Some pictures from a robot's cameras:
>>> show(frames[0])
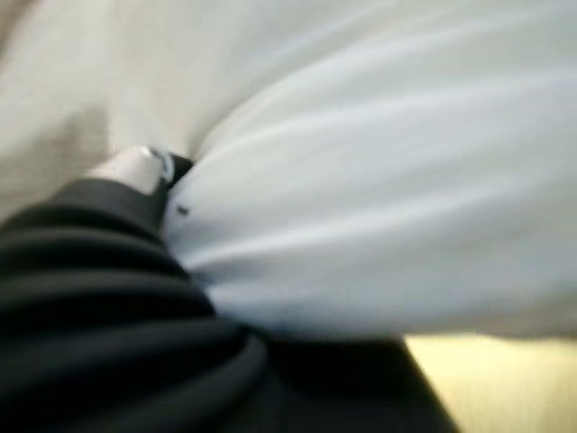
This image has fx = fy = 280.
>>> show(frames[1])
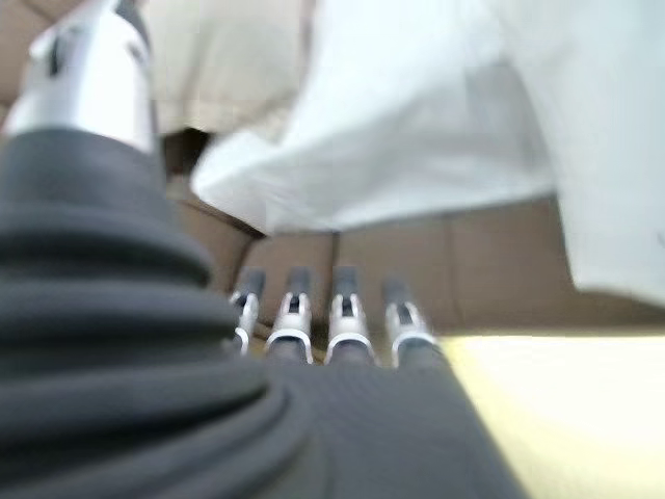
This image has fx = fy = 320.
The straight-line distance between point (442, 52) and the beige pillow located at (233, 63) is 0.318 m.
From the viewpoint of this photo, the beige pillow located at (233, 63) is 0.518 m away.
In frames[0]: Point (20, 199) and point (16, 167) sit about 0.051 m from each other.
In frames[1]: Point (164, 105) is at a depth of 0.566 m.
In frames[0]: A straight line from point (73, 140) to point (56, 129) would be 0.017 m long.
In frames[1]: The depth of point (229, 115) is 0.567 m.
